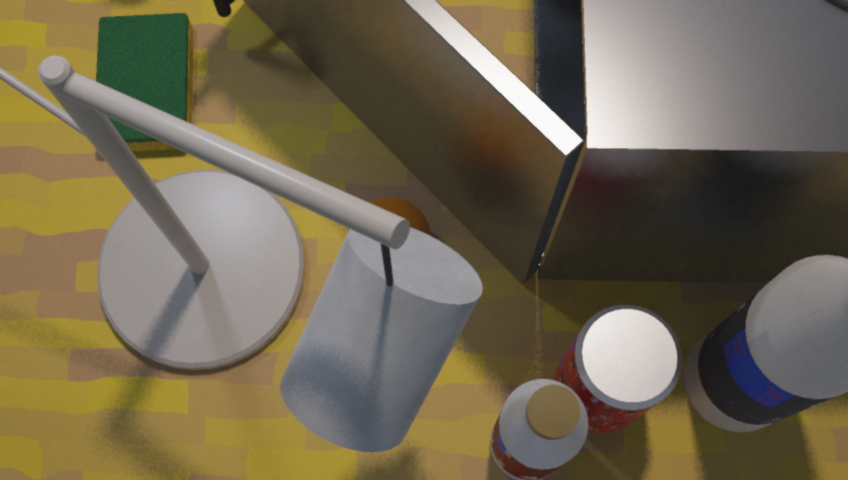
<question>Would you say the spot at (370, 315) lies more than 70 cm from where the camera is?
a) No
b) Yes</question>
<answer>a</answer>
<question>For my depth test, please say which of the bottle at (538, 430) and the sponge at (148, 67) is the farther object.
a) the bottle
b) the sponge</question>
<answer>b</answer>
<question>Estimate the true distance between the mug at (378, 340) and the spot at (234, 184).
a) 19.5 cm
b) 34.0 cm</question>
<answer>b</answer>
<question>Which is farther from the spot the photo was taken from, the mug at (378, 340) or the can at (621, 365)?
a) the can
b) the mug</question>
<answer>a</answer>
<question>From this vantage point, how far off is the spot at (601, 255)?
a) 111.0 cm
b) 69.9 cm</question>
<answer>b</answer>
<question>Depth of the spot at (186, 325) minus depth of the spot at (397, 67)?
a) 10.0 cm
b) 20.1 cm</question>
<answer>a</answer>
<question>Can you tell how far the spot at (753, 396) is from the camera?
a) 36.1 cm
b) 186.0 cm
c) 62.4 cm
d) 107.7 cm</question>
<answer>c</answer>
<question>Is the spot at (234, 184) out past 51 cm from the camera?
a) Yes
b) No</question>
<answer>a</answer>
